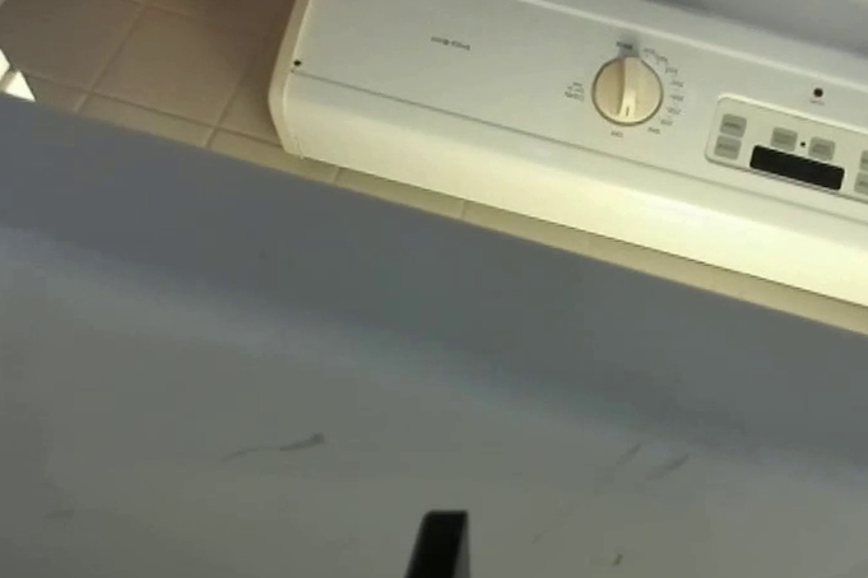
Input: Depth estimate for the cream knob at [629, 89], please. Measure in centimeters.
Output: About 72.5 centimeters.
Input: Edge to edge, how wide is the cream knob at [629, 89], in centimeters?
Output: About 5.7 centimeters.
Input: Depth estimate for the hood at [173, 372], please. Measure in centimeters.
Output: About 20.1 centimeters.
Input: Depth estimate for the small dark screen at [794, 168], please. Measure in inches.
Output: About 28.5 inches.
